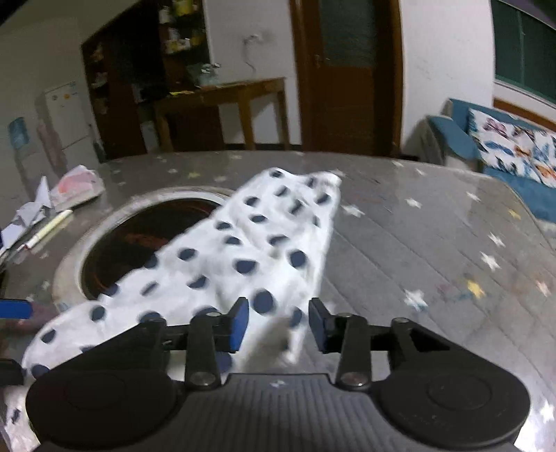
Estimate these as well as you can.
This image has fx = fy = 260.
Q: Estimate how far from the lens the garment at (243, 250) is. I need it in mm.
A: 264mm
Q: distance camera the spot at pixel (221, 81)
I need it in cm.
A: 204.3cm
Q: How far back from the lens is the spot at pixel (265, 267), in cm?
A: 23.4cm
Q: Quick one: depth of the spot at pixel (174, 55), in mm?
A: 2119mm
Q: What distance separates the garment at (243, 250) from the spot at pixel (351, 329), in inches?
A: 7.5in
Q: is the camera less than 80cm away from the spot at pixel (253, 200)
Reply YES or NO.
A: YES
